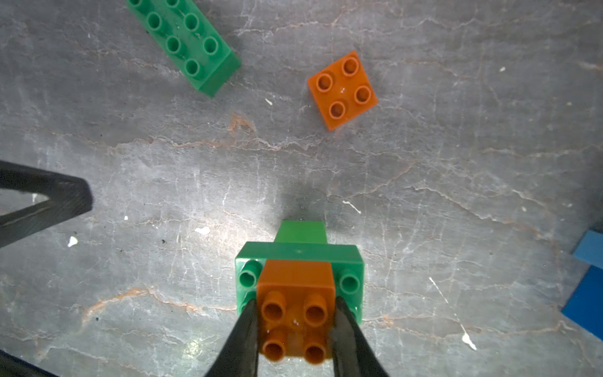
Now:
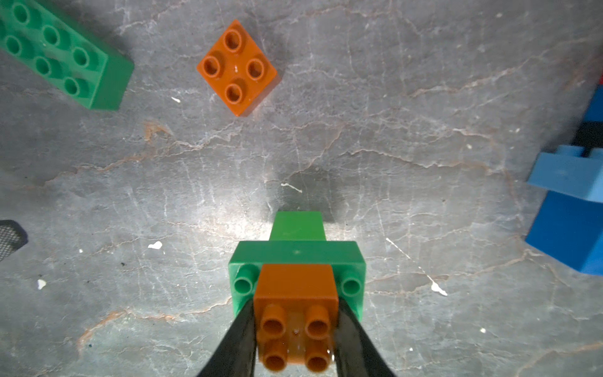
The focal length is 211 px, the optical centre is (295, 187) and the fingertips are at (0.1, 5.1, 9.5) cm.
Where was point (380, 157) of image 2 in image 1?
[441, 199]
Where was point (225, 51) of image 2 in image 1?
[339, 73]
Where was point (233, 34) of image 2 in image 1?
[352, 61]
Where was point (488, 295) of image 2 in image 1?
[516, 359]
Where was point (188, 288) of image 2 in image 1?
[220, 281]
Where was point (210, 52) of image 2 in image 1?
[324, 71]
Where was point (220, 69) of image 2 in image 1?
[331, 87]
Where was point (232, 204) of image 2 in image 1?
[291, 208]
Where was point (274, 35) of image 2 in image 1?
[373, 70]
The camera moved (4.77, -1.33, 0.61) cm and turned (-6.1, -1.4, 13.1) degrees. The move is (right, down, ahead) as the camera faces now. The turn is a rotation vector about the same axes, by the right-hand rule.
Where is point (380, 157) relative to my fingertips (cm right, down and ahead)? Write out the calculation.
In image 1: (441, 199)
Lens distortion: small
Corrected for the turn = (441, 199) rotated by (6.1, 1.4, -13.1) degrees = (446, 142)
Parallax in x = 446 − 380 = 66 px
Pixels from centre = 446 − 295 = 151 px
Depth = (focal length × move right − pixels from centre × move ahead) ÷ parallax = (211 × 4.77 − 151 × 0.61) ÷ 66 = (1006.47 − 92.11) ÷ 66 = 914.36 ÷ 66 = 13.9 cm
Right of the camera ≈ 5.6 cm
Down from the camera ≈ -1.8 cm
Offset = (right, down, depth) − fingertips = (5.6, -1.8, 13.9) − (0.1, 5.1, 9.5) = (5.5, -6.9, 4.4) cm
If I closed now, would that point be between the fingertips? no
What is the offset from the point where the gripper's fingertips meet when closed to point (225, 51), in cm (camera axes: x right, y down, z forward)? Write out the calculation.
In image 1: (339, 73)
Lens distortion: small
Corrected for the turn = (339, 73) rotated by (6.1, 1.4, -13.1) degrees = (316, 33)
Parallax in x = 316 − 225 = 91 px
Pixels from centre = 316 − 295 = 21 px
Depth = (focal length × move right − pixels from centre × move ahead) ÷ parallax = (211 × 4.77 − 21 × 0.61) ÷ 91 = (1006.47 − 12.81) ÷ 91 = 993.66 ÷ 91 = 10.9 cm
Right of the camera ≈ -3.6 cm
Down from the camera ≈ -6.5 cm
Offset = (right, down, depth) − fingertips = (-3.6, -6.5, 10.9) − (0.1, 5.1, 9.5) = (-3.7, -11.6, 1.4) cm
If I closed now, would that point be between the fingertips? no
